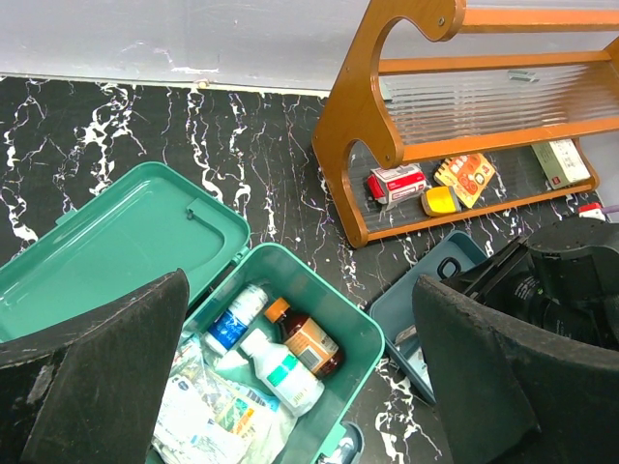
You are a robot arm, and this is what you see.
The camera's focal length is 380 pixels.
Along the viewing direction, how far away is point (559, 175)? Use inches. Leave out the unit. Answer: 25.8
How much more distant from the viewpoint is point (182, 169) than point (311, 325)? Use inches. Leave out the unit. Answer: 3.4
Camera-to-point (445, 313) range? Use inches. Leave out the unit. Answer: 4.5
